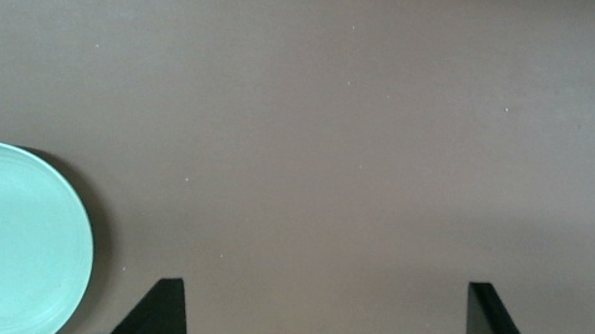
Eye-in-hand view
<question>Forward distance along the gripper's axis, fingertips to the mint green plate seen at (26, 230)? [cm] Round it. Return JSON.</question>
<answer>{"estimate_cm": 27}</answer>
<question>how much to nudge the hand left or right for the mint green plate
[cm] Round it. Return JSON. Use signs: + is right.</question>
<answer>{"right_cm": -30}</answer>
